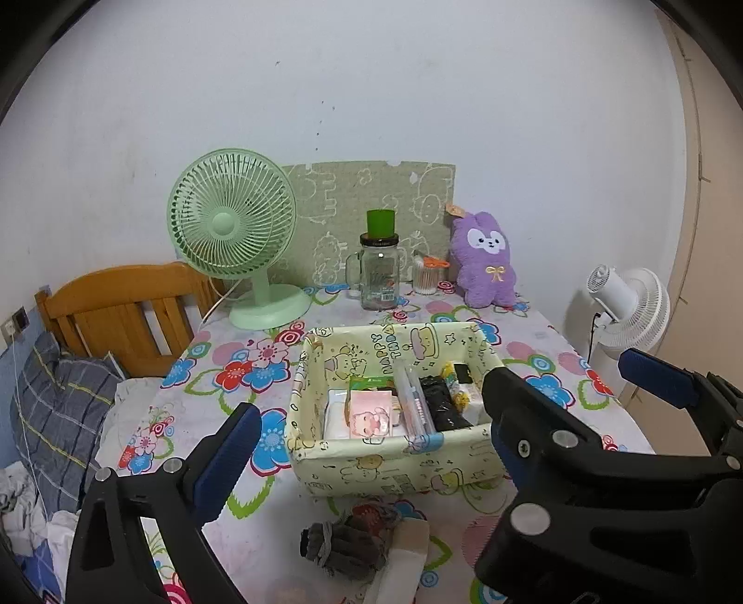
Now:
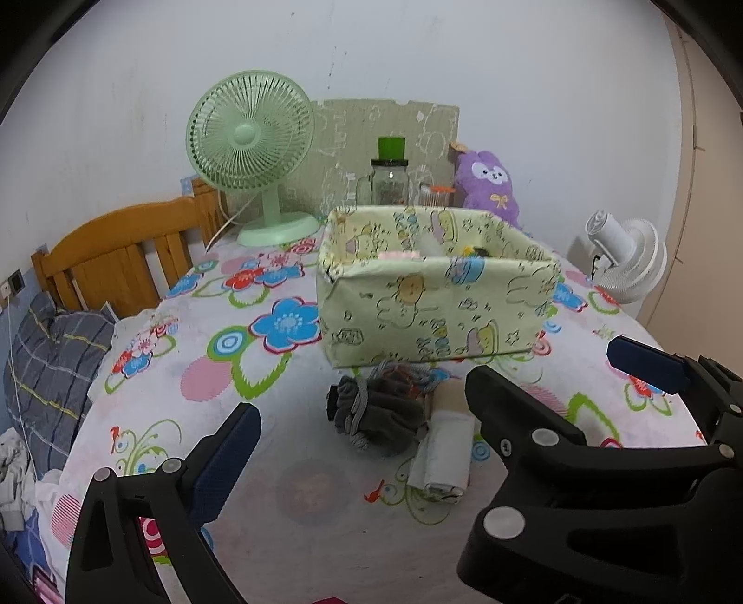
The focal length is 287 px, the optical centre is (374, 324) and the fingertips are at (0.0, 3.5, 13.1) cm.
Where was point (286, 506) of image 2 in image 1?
out of view
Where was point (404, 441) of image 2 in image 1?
[361, 575]
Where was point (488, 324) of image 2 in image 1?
[451, 471]
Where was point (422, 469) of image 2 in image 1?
[375, 595]
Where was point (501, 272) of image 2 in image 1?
[462, 442]
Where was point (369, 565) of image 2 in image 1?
out of view
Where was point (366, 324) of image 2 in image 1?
[332, 482]
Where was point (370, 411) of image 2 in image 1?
[333, 556]
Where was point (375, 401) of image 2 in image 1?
[338, 548]
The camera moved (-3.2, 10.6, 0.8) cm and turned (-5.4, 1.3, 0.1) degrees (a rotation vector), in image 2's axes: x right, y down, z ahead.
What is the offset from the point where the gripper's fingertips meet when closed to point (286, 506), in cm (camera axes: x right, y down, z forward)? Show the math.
In image 1: out of view, so can't triangulate
Estimated depth ≈ 14.4 cm
Right of the camera ≈ -5.4 cm
Down from the camera ≈ 11.1 cm
From the fingertips = (right, down, depth) - fingertips = (-5.4, 11.1, 14.4) - (0.0, 3.5, 13.1) = (-5.4, 7.6, 1.3) cm
Would closing now pinch that exact spot? no
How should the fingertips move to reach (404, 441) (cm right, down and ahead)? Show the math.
In image 1: (361, 575)
Lens distortion: too large to triangulate
Estimated depth ≈ 16.9 cm
Right of the camera ≈ 1.9 cm
Down from the camera ≈ 7.3 cm
From the fingertips = (right, down, depth) - fingertips = (1.9, 7.3, 16.9) - (0.0, 3.5, 13.1) = (1.9, 3.8, 3.8) cm
Would closing now pinch that exact spot? no
